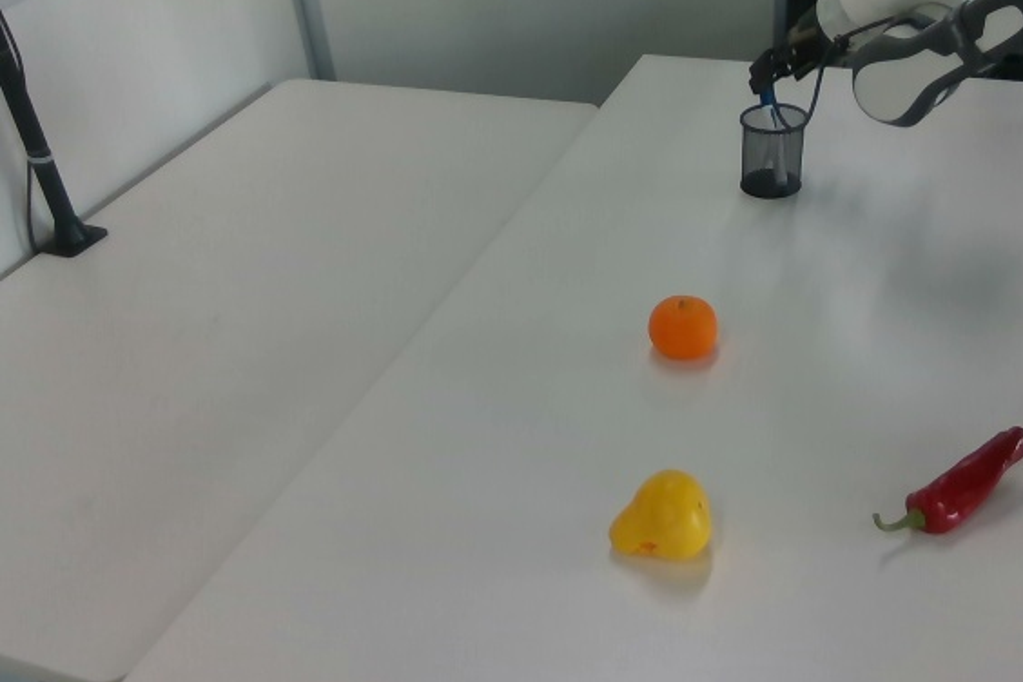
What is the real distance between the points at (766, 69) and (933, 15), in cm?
24.5
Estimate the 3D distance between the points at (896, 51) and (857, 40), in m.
0.147
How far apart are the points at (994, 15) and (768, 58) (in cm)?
35.7
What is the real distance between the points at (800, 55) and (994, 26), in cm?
33.5
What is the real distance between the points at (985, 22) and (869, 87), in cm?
14.7
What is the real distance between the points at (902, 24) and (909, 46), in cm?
6.4
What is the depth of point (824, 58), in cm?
133.2
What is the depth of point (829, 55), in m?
1.322
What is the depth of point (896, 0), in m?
1.187
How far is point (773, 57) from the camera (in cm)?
134.9
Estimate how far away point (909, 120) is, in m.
1.177
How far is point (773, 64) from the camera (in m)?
1.350
